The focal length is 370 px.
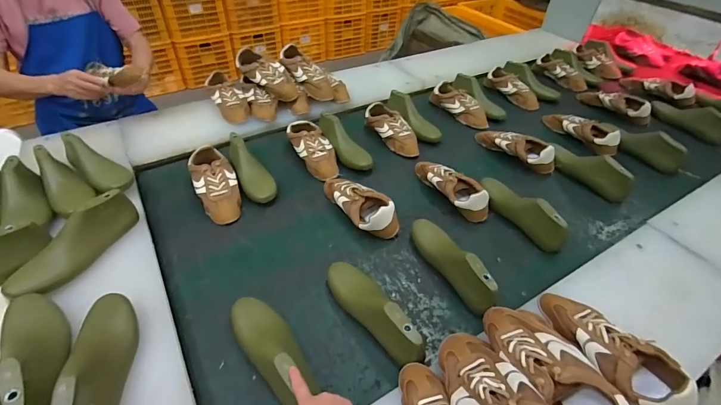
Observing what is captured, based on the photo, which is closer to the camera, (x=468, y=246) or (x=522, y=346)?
(x=522, y=346)

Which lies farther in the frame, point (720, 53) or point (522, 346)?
point (720, 53)

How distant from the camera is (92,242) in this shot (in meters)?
0.737

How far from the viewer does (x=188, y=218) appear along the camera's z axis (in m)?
0.885

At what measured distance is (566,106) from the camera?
152.1 cm

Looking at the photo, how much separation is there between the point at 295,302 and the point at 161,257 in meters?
0.335

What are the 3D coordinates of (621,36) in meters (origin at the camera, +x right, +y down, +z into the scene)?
(1.324, -0.846, 1.859)

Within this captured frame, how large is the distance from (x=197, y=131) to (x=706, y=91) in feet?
6.323

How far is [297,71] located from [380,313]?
2.868 ft

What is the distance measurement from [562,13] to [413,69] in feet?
3.174

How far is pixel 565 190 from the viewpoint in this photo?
104.6cm

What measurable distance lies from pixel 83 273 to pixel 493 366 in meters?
0.756

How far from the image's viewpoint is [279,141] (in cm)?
113.9

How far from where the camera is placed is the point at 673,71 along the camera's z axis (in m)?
1.665

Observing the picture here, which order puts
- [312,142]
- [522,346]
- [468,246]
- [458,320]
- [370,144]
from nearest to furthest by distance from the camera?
[522,346], [458,320], [468,246], [312,142], [370,144]

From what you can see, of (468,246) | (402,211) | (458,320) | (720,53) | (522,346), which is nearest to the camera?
(522,346)

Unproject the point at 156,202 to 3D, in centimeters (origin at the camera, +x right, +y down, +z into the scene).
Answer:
(-51.8, -0.1, 92.9)

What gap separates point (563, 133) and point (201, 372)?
1.249 m

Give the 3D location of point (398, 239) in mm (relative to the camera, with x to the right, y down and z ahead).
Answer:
(92, 87, 872)

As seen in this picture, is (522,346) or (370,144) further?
(370,144)

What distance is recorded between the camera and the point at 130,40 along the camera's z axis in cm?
129.6

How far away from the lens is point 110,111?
1288 mm

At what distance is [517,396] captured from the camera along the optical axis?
0.468 m
